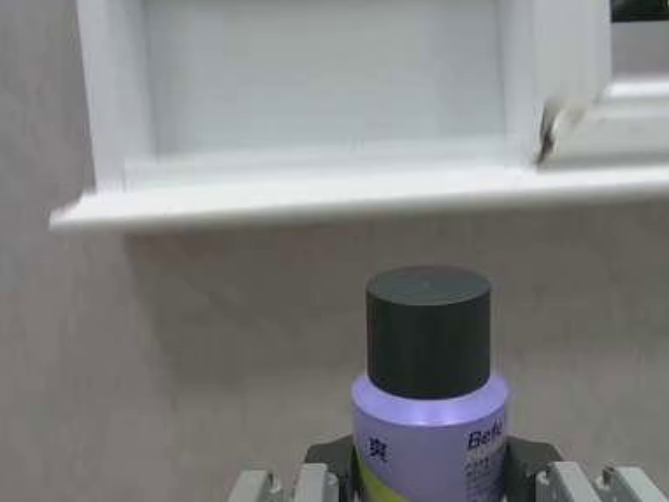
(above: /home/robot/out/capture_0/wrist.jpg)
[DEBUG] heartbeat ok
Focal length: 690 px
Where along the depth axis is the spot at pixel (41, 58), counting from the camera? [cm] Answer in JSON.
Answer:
{"estimate_cm": 52.2}
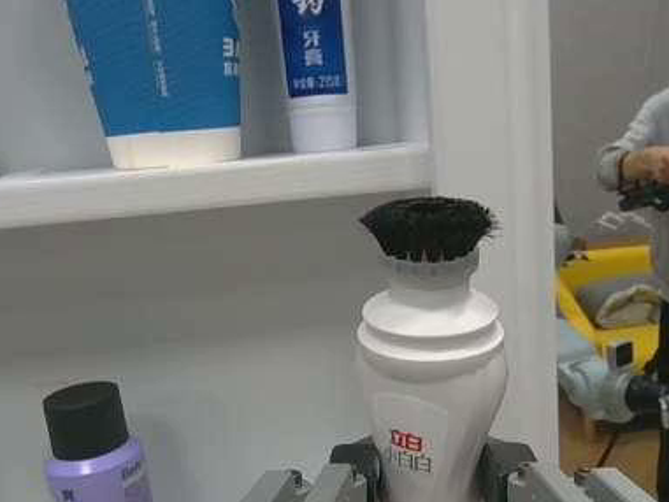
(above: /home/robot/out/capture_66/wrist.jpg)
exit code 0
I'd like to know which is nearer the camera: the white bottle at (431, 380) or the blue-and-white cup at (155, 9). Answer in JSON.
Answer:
{"estimate": "white bottle"}
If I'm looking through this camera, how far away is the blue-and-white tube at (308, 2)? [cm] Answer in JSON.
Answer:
{"estimate_cm": 30.4}
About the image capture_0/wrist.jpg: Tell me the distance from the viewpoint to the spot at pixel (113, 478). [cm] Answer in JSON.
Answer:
{"estimate_cm": 53.6}
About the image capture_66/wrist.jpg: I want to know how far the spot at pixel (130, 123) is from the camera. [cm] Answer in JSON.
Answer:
{"estimate_cm": 28.9}
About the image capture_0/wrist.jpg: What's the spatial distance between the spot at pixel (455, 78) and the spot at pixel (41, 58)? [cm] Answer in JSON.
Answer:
{"estimate_cm": 29.9}
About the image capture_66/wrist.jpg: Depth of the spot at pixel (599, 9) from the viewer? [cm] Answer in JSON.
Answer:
{"estimate_cm": 333.2}
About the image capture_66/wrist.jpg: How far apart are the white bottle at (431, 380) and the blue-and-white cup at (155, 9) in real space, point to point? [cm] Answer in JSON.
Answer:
{"estimate_cm": 18.1}
